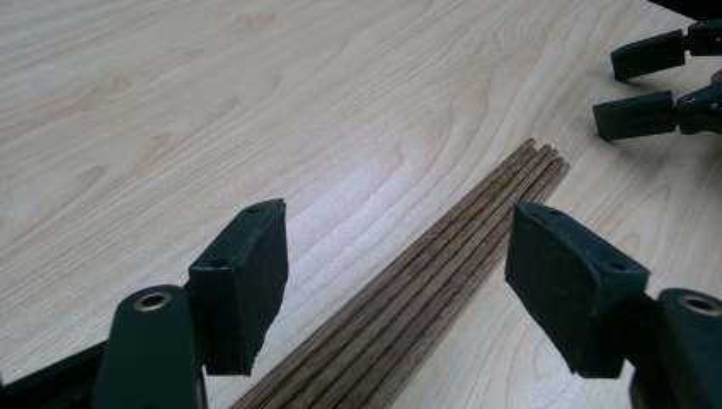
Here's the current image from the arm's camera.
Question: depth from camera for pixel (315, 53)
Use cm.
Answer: approx. 26.6 centimeters

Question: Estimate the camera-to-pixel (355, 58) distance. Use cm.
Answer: approx. 26.6 centimeters

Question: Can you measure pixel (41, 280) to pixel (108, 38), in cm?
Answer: approx. 18.3 centimeters

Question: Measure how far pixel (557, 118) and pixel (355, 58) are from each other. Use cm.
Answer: approx. 14.6 centimeters

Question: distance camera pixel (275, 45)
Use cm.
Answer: approx. 26.8 centimeters

